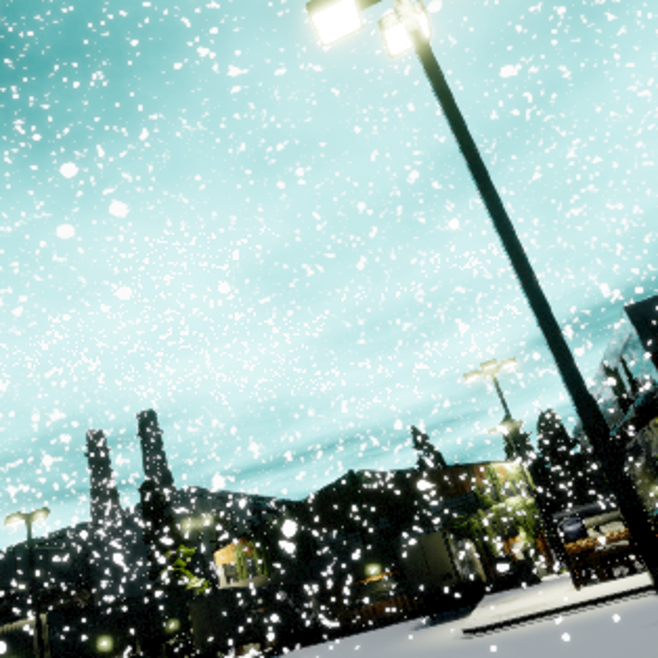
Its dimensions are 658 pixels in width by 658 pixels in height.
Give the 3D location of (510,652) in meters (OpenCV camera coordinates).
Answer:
(4.91, 8.99, 19.52)

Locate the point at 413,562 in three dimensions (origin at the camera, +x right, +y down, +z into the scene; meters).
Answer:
(4.01, 11.60, 34.35)

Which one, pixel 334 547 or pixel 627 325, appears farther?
pixel 334 547

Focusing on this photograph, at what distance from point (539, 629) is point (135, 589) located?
5768 centimetres

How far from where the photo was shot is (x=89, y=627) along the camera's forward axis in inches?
1411

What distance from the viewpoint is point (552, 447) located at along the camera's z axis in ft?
265

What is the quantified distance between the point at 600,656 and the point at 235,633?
79.9 ft

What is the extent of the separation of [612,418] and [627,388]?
906 centimetres

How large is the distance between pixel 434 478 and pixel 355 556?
111 feet

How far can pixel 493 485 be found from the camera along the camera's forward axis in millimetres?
48947

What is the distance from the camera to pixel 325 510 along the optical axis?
51.6 meters

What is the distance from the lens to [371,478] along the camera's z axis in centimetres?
5125

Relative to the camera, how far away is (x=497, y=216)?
26.1 feet

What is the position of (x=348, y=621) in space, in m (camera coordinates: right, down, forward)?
(1.11, 20.86, 49.02)

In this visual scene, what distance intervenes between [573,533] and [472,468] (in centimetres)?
893

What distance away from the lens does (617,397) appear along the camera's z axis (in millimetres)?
42997

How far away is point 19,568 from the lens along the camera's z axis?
42949 mm

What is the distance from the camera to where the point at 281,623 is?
41.8 m

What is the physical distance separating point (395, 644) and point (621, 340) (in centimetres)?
1879
